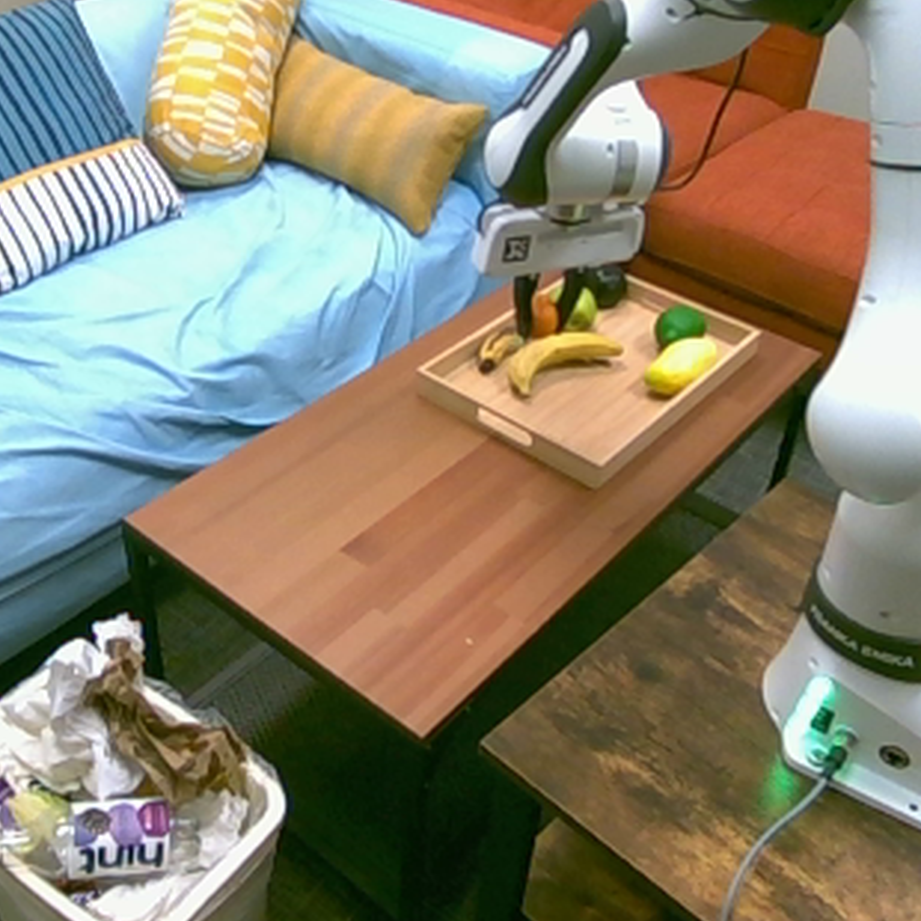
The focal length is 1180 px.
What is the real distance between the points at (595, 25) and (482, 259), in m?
0.347
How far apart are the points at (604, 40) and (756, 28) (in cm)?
11.8
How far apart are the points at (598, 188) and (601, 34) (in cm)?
19.1
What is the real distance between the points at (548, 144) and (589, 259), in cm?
28.3
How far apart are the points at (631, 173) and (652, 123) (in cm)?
5.4
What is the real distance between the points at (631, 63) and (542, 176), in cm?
15.6
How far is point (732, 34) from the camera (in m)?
0.937
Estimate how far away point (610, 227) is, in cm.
131.9
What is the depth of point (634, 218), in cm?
131.2
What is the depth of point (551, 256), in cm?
130.9
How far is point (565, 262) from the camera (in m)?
1.321
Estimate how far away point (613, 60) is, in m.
0.980
